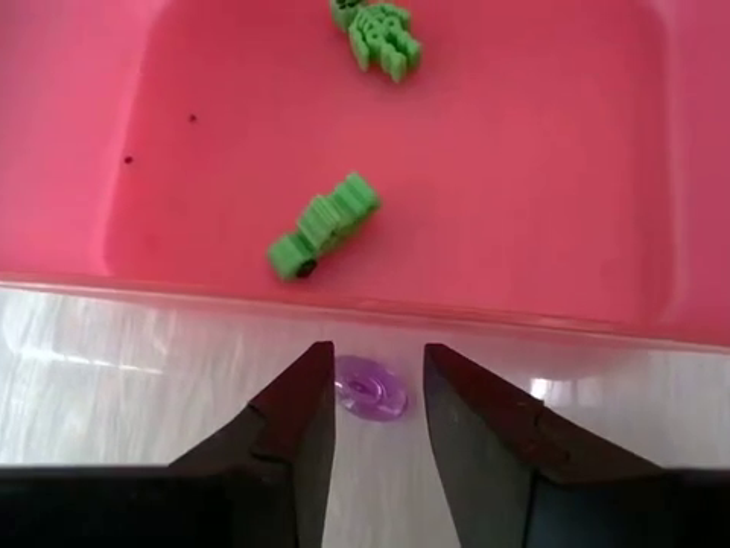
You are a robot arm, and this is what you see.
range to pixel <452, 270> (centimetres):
14
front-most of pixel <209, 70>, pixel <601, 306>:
pixel <601, 306>
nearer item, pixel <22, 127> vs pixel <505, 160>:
pixel <22, 127>
